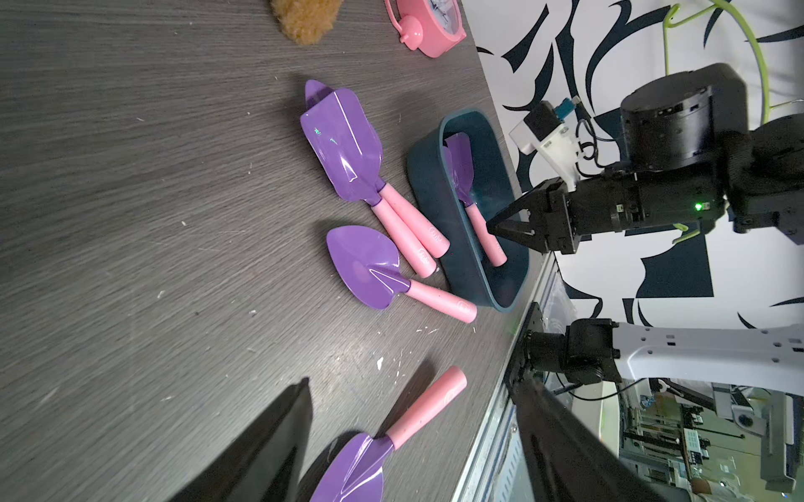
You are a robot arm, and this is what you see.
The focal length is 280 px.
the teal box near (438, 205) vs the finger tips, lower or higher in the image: higher
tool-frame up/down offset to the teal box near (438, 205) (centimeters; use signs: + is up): -2.8
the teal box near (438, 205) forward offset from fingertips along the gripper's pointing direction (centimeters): 25.8
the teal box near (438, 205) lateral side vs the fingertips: right
